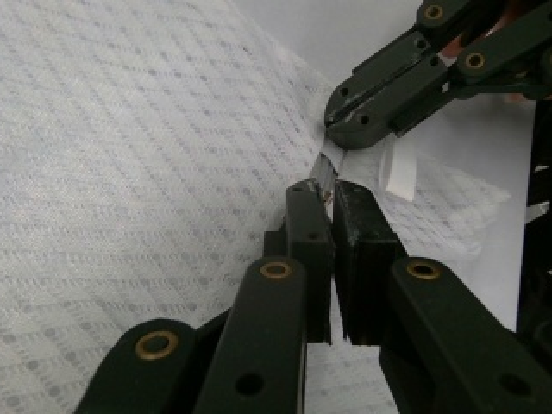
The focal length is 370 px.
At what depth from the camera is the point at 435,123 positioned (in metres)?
0.174

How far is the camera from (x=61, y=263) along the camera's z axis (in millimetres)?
88

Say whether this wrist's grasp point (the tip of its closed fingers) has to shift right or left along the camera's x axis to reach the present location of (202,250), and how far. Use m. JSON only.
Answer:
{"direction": "left", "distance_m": 0.034}

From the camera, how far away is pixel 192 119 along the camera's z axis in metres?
0.115

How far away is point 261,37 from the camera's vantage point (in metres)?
0.138

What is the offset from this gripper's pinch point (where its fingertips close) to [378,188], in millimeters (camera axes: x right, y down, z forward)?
(24, -13, 24)

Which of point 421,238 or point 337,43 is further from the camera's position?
point 337,43

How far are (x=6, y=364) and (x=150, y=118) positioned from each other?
6.9 cm

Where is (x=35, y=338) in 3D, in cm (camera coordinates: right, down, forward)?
(-5.2, 2.9, 8.2)

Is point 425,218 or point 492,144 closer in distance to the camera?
point 425,218

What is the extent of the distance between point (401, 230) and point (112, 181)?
9.6 centimetres

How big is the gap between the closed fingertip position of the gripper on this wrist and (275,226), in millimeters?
15

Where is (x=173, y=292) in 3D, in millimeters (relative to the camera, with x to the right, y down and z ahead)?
(-26, 22, 97)

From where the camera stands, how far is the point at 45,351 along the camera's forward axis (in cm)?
8.2

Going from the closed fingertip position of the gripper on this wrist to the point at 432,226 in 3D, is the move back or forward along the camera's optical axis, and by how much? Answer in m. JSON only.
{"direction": "forward", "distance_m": 0.026}

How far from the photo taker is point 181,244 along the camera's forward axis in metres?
0.102

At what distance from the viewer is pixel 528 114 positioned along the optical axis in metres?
0.220

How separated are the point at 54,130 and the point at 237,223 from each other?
0.054 meters

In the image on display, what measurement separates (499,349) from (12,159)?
106 millimetres

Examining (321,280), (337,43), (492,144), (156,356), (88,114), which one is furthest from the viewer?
(492,144)

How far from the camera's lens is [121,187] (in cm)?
9.9

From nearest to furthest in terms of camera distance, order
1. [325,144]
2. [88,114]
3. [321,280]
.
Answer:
[321,280] → [88,114] → [325,144]

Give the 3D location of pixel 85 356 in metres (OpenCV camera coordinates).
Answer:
(-0.043, 0.034, 0.085)

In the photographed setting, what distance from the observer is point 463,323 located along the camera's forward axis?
0.054 m

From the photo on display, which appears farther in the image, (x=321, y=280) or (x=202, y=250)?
(x=202, y=250)

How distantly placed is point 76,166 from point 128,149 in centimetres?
1.4

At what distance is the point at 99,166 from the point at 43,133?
0.049 feet
